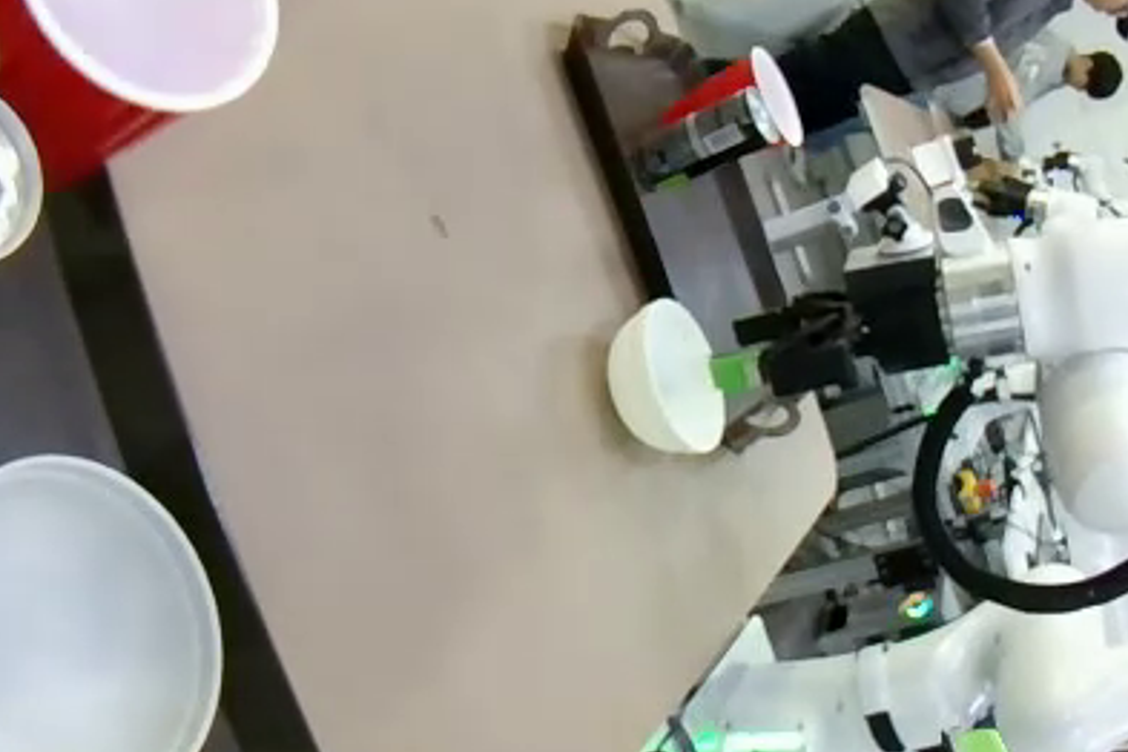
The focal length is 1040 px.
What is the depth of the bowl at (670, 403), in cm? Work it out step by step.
Real size ≈ 10.6 cm
Opposite edges: (644, 309), (682, 451)
Size in pixels = √((682 − 644)² + (451 − 309)²) = 147 px
Depth = focal length × real size ÷ size in pixels = 1040 × 10.6 ÷ 147 = 75.0 cm
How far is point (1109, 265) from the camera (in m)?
0.580
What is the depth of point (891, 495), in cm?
260.3
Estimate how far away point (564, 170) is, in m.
0.789
